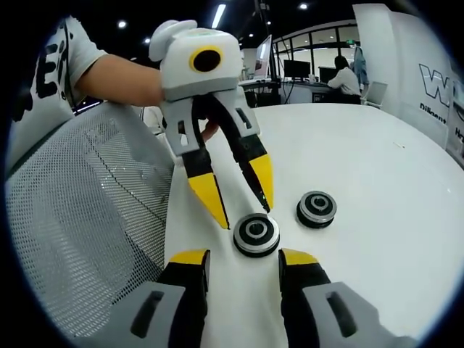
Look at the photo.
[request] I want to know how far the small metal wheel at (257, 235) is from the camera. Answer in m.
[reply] 0.126 metres
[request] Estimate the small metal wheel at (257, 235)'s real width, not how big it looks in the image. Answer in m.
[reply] 0.041 metres
